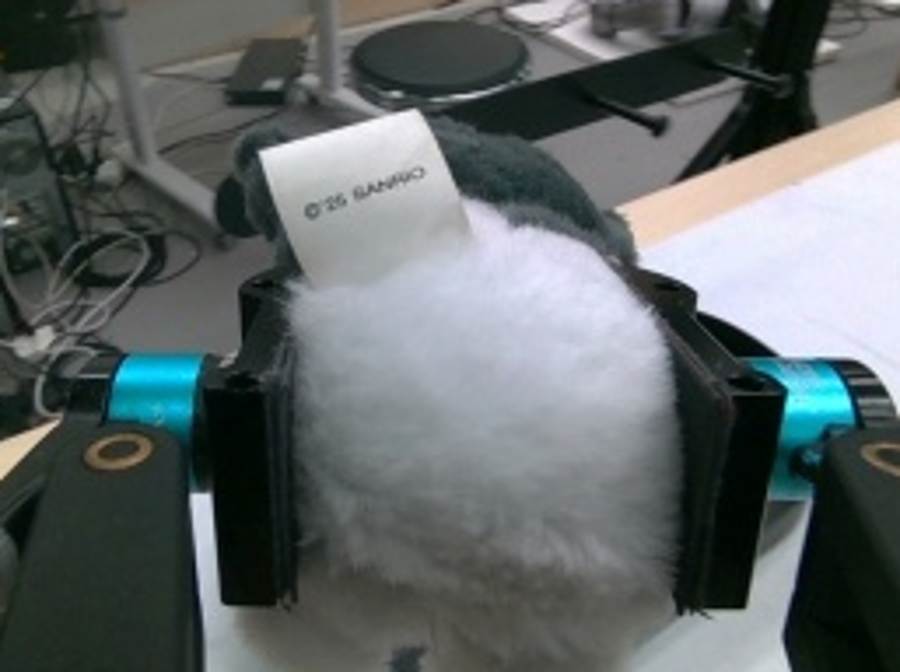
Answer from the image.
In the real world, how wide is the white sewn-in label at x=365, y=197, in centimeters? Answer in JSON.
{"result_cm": 2.1}
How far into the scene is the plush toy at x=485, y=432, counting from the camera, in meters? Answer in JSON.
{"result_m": 0.078}
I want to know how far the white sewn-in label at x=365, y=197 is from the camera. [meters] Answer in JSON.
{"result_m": 0.092}
